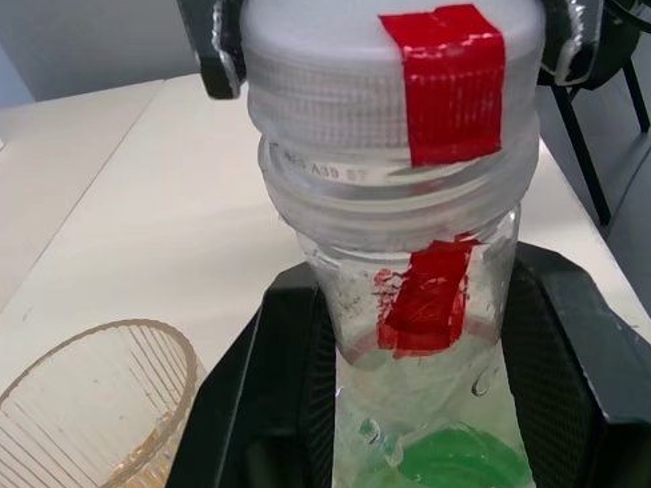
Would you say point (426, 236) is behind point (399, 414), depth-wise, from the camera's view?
No.
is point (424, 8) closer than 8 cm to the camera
Yes.
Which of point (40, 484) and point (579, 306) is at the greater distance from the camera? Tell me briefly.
When point (40, 484) and point (579, 306) are compared by camera distance, the farther is point (40, 484).
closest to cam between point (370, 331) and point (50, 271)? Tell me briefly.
Of point (370, 331) and point (50, 271), the shallower in depth is point (370, 331).
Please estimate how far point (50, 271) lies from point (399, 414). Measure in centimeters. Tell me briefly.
Straight-line distance, point (50, 271) to point (399, 414): 38.1 cm.
